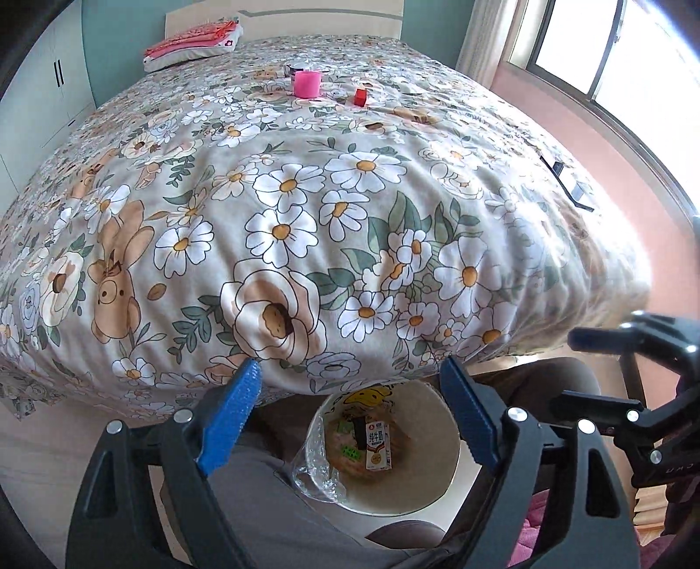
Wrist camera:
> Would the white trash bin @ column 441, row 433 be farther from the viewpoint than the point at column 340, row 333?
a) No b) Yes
b
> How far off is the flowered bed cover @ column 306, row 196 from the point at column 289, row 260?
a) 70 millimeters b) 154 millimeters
a
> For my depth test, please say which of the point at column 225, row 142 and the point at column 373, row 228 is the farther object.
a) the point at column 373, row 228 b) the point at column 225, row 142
b
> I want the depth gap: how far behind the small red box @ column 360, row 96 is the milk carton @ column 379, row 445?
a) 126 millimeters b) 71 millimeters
a
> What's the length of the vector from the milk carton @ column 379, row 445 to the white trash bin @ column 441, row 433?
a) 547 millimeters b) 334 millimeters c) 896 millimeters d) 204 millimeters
d
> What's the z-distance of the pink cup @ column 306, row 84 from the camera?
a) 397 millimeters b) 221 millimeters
a
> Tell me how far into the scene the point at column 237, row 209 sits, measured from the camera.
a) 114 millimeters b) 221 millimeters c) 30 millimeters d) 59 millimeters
b
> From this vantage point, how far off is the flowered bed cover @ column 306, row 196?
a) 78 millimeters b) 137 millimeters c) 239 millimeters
c
